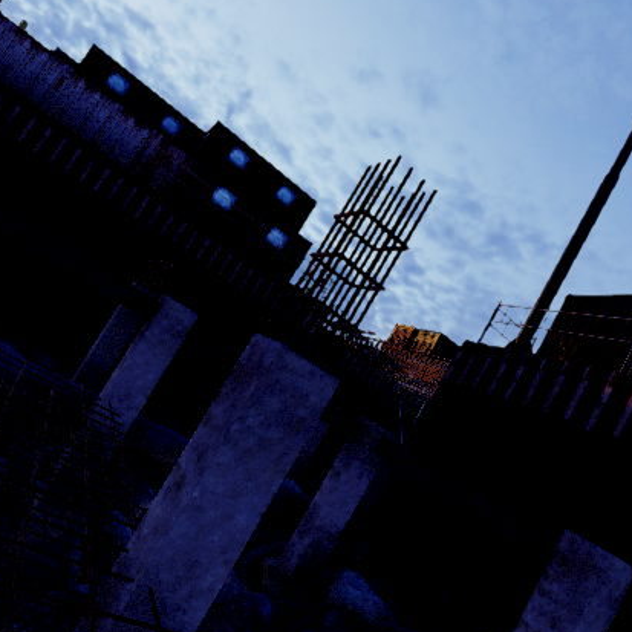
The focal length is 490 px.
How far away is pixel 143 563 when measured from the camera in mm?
3449

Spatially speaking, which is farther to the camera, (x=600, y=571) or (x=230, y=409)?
(x=600, y=571)

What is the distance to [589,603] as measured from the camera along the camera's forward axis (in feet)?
18.7

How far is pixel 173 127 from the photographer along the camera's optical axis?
24.0m

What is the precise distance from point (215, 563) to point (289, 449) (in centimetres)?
101

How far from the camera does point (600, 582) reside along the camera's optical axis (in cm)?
575

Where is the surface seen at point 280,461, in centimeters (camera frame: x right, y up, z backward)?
(-28, -113, -373)

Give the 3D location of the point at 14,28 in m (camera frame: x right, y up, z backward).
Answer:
(-10.38, 9.82, -16.69)

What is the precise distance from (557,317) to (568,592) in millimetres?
9177

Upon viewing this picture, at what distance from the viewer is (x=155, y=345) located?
26.5 feet

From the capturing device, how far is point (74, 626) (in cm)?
694

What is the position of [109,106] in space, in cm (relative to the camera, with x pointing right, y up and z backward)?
(-775, 778, -1821)

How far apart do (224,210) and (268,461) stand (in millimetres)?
18059

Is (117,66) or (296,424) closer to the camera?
(296,424)

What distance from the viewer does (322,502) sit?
1018 cm

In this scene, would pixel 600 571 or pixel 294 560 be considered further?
pixel 294 560

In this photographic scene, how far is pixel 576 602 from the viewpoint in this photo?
5783 mm

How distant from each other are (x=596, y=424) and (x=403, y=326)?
97.5 feet

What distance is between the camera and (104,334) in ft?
40.4

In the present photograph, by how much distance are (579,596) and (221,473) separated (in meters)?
4.91

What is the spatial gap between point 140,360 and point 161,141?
545 inches

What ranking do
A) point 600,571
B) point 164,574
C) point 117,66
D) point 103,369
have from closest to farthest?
point 164,574 < point 600,571 < point 103,369 < point 117,66

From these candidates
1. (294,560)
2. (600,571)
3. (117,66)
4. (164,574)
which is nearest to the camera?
(164,574)
